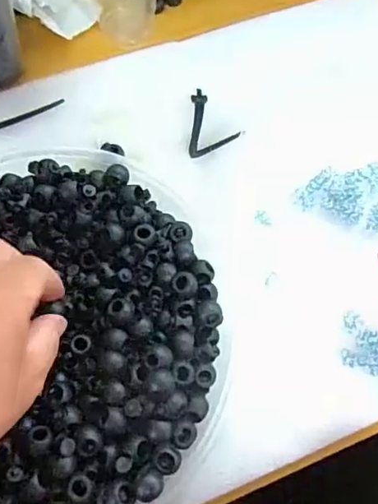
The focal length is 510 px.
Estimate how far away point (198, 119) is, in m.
0.391
